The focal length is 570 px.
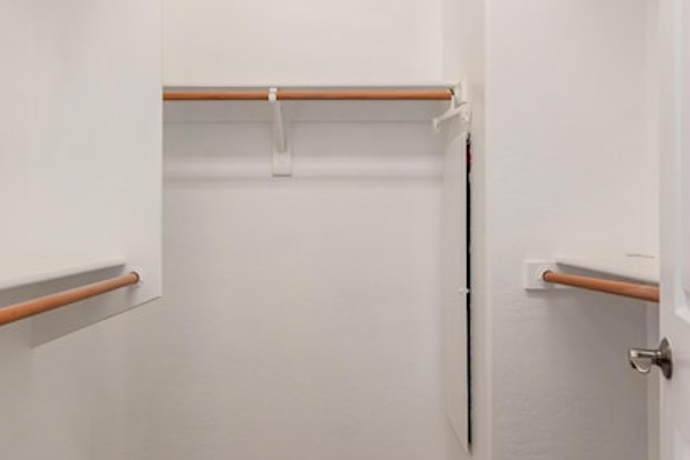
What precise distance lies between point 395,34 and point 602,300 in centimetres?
131

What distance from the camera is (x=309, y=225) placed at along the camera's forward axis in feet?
7.58

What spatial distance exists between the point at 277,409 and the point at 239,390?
0.17 metres

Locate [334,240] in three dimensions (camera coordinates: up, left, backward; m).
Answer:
(-0.04, 0.04, -2.32)

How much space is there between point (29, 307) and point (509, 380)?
1.25 m

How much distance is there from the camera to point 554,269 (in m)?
1.66

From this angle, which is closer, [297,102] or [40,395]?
[40,395]

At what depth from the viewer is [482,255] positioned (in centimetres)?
173

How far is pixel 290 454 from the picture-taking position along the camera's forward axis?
2336 millimetres

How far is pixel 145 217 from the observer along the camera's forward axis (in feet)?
5.02

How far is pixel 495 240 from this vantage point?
167 cm

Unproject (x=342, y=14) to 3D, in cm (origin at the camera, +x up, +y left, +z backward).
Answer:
(88, 1, -229)

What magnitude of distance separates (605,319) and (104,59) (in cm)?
158

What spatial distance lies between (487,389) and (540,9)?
44.0 inches

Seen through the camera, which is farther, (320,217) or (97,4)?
(320,217)

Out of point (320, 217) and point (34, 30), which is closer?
point (34, 30)

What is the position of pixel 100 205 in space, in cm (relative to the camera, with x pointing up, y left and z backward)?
(7, 66, -153)

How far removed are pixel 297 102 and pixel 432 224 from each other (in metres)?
0.73

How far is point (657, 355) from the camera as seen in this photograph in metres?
0.86

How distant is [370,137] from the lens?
90.2 inches

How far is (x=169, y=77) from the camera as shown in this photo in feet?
7.43
